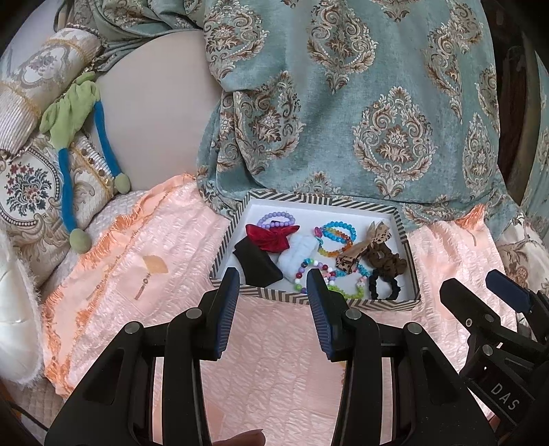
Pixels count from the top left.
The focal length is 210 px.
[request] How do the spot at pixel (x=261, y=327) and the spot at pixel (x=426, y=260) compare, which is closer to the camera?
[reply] spot at pixel (x=261, y=327)
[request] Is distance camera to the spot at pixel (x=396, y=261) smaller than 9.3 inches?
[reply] no
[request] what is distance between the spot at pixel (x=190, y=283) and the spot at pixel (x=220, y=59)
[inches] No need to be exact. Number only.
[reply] 18
